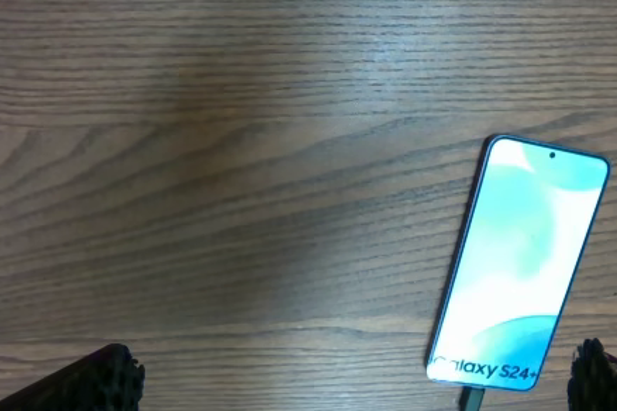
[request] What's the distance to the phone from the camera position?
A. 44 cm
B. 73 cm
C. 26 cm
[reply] C
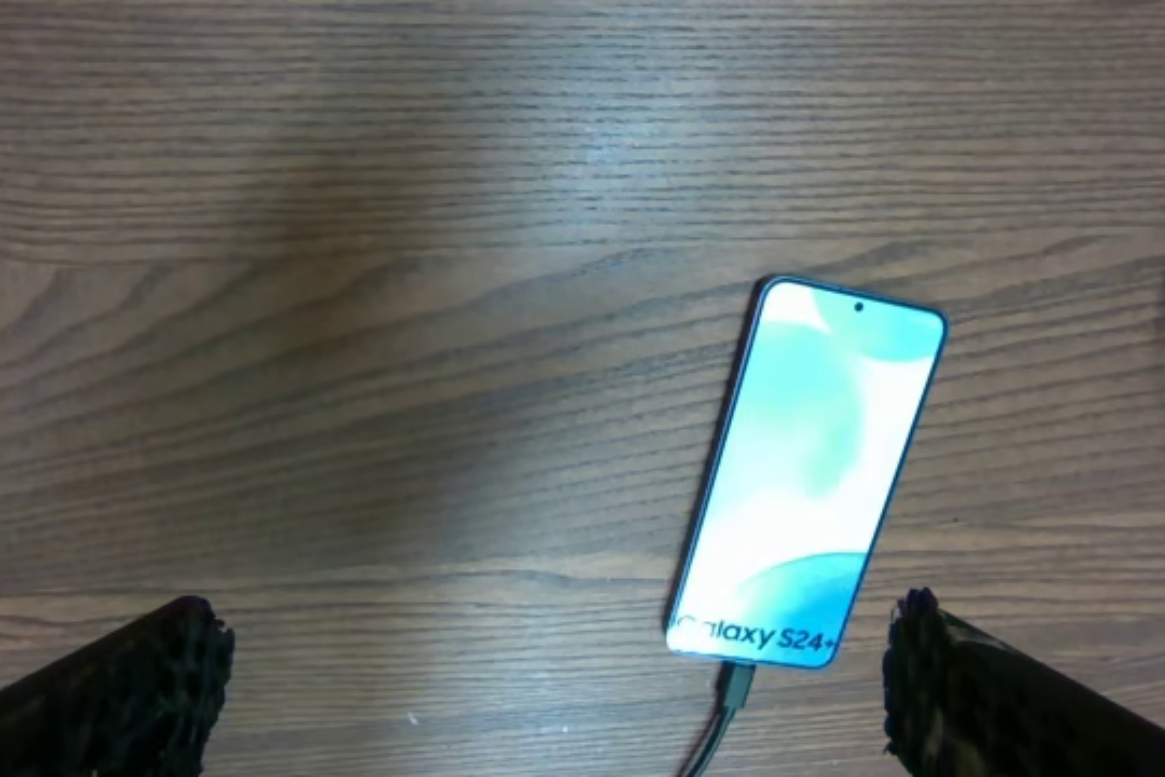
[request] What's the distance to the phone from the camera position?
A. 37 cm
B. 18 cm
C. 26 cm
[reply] C
